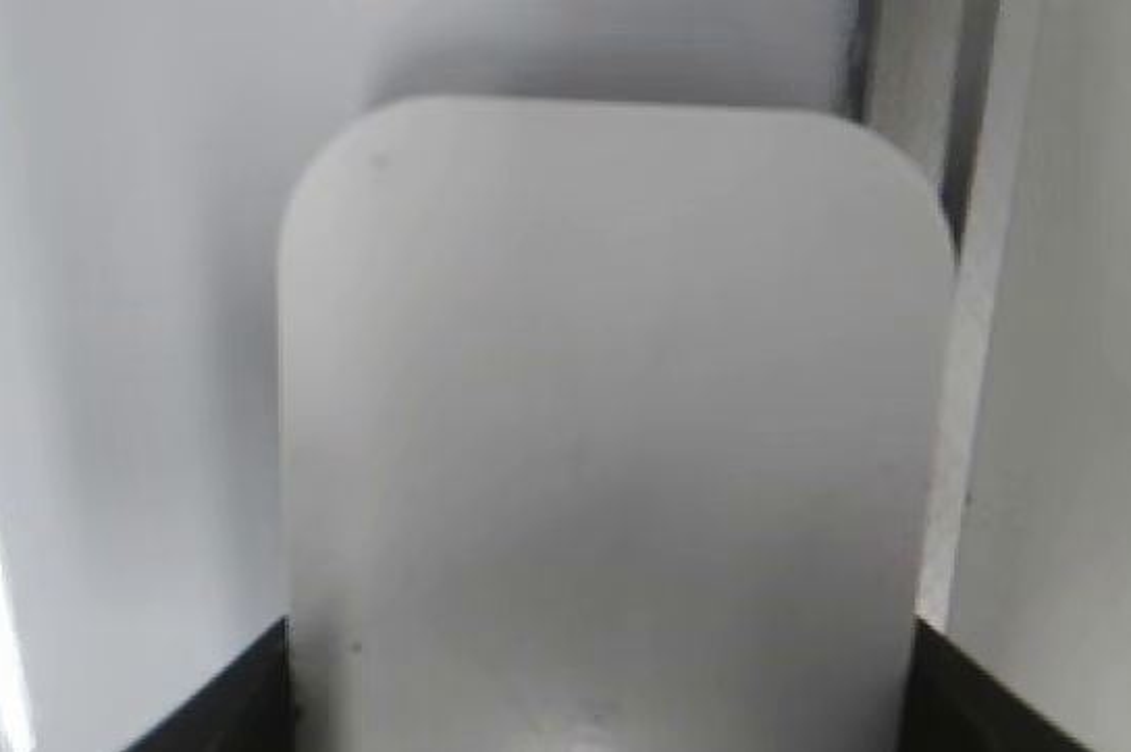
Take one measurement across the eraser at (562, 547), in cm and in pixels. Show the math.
Physical size ≈ 5.9 cm
Edge pixels: (292, 547), (917, 547)
Size in the image = 917 - 292 = 625 px
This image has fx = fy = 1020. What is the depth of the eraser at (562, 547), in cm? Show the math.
Depth = focal length · physical size / size in the image = 1020 · 5.9 / 625 = 9.6 cm
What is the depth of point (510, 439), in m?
0.094
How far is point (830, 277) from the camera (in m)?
0.092
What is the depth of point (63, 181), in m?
0.123
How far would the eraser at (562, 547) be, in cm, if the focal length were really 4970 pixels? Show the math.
Depth = focal length · physical size / size in the image = 4970 · 5.9 / 625 = 46.9 cm
